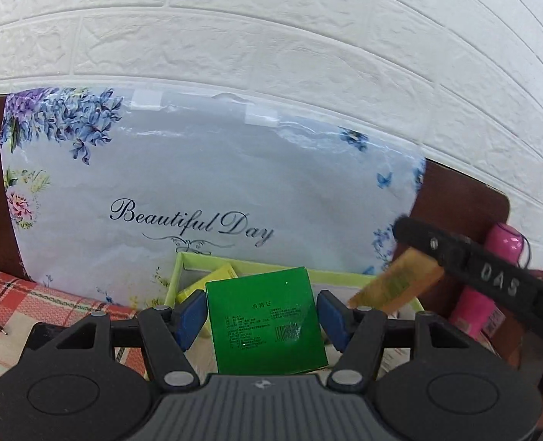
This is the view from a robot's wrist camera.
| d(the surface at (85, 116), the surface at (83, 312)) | 23.0 cm. |
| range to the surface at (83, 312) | 28.3 cm. |
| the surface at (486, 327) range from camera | 38.0 cm. |
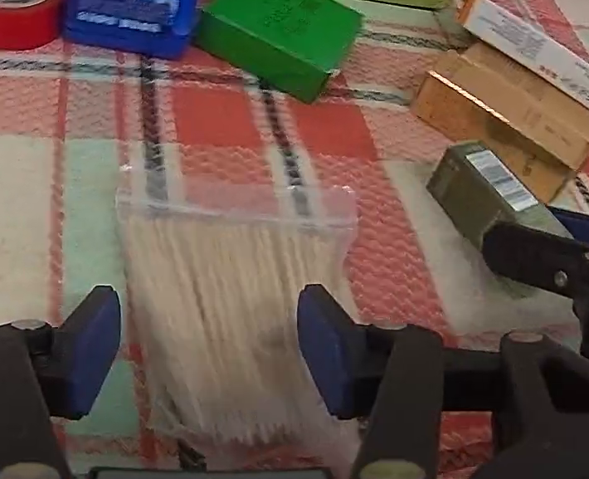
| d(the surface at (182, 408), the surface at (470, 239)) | 12.8 cm. |
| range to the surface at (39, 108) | 21.0 cm. |
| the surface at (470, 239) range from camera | 23.0 cm. |
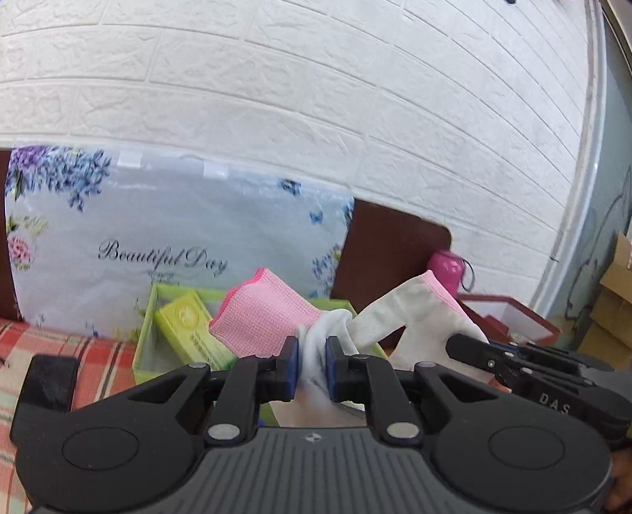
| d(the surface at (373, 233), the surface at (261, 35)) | 31.7 cm. |
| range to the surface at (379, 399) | 7.3 cm. |
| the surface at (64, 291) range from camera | 30.8 cm. |
